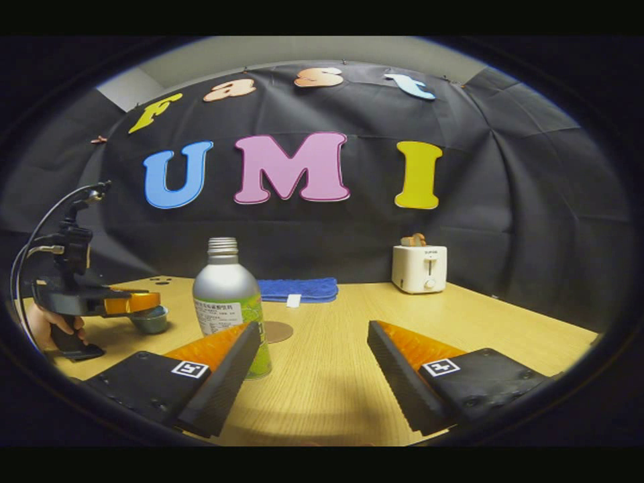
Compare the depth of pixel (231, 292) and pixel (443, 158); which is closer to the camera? pixel (231, 292)
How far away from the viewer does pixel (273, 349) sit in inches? around 10.4 inches
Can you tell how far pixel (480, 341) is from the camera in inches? around 8.5 inches
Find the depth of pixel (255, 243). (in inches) around 26.4 inches
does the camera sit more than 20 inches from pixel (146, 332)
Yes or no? no
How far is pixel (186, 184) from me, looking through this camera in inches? around 23.9 inches
